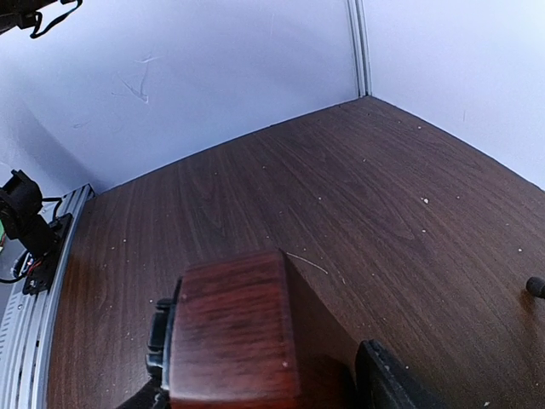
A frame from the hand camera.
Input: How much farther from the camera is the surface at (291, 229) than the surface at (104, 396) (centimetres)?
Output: 13.9 cm
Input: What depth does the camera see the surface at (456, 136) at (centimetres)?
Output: 45.5 cm
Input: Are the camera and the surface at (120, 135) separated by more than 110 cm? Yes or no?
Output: no
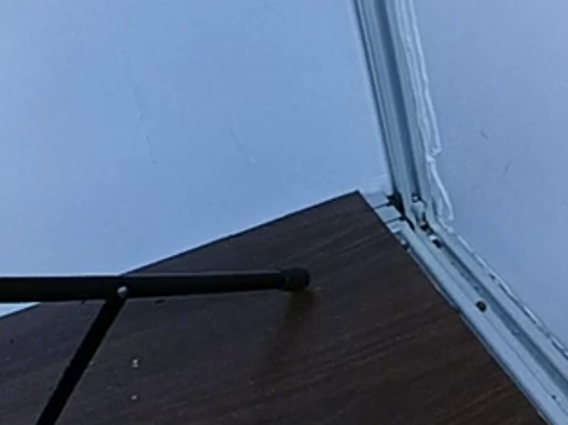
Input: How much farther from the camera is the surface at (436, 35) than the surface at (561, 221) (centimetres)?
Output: 8.6 cm
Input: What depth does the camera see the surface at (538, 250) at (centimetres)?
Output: 37.5 cm
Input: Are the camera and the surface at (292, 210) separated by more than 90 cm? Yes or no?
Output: no
